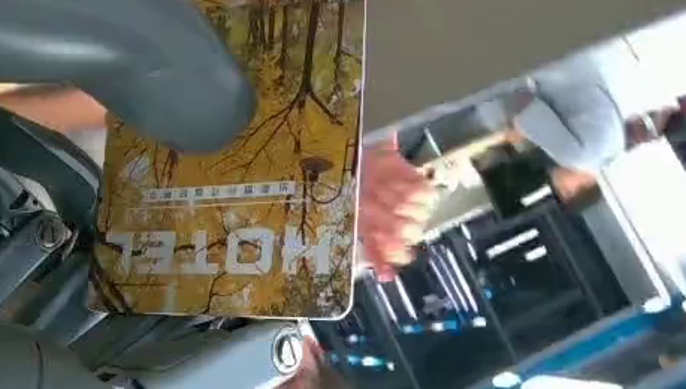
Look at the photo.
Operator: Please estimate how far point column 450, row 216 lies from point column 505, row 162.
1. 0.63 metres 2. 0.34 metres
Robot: 2
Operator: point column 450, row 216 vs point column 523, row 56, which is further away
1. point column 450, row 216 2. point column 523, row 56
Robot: 1
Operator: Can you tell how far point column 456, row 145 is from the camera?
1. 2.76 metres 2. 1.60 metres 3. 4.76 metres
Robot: 1
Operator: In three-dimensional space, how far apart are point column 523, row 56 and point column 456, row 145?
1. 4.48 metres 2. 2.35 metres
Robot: 2
